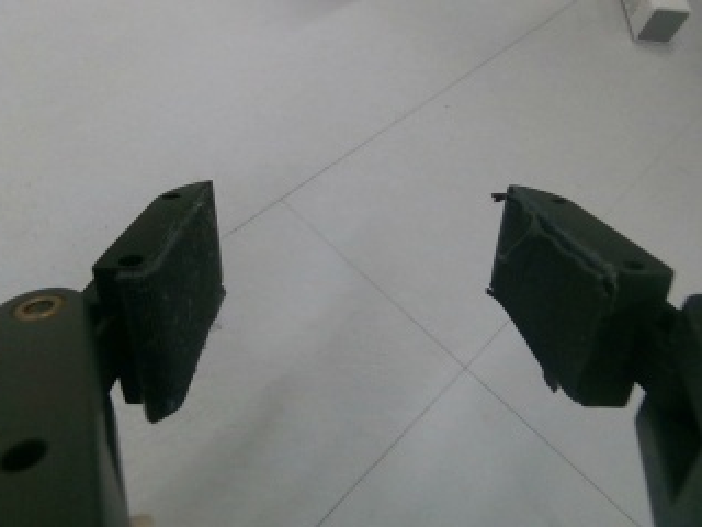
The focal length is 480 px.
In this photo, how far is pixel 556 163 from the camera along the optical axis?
0.211 metres

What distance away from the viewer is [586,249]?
0.271 ft

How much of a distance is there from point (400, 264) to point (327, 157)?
0.193 ft

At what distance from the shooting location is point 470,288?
0.175 metres

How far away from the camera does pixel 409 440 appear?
5.70 inches

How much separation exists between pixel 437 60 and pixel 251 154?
11.1 centimetres

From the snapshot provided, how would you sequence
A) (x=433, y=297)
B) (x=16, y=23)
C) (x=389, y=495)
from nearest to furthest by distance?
1. (x=389, y=495)
2. (x=433, y=297)
3. (x=16, y=23)

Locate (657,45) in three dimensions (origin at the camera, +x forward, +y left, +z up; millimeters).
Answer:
(265, -166, 119)

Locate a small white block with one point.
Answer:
(654,14)

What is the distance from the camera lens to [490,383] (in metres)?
0.157

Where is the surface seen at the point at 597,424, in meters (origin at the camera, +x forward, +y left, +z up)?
(0.153, -0.078, -0.051)

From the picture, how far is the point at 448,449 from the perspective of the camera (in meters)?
0.145

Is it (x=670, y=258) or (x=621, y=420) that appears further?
(x=670, y=258)

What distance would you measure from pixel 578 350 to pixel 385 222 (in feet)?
0.361

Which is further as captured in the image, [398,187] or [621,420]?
[398,187]

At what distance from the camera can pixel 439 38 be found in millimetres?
251

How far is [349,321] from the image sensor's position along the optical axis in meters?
0.163
